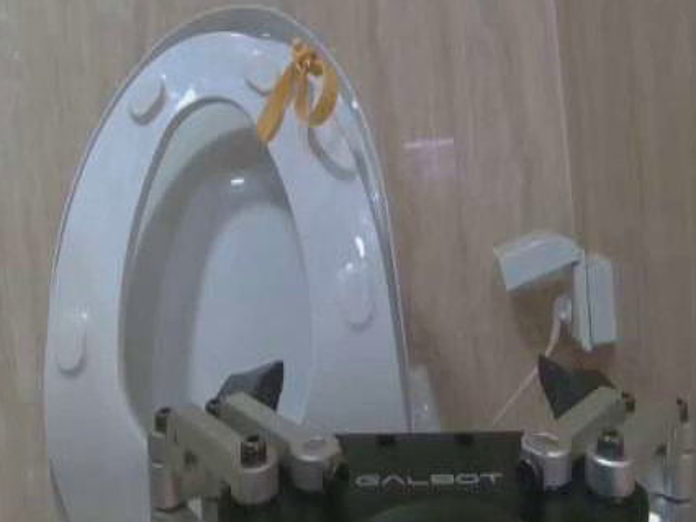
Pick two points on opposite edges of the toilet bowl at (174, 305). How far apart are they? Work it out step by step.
True span ~ 36.7 cm
Opposite edges: (49, 322), (395, 277)
Span in the image = sqrt((395 - 49)**2 + (322 - 277)**2) = 349 px
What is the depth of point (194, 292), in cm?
63.0
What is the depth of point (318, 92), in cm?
57.4
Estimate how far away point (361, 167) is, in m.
0.552
